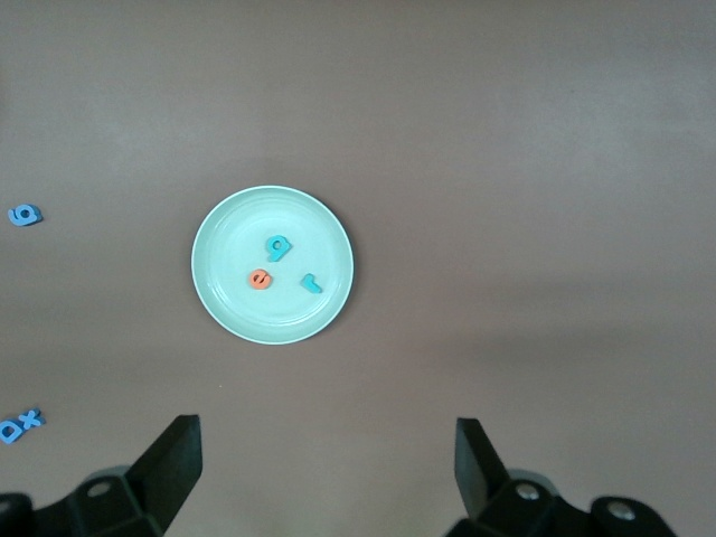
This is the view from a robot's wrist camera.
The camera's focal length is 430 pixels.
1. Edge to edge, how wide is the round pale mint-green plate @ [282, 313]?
7.8 inches wide.
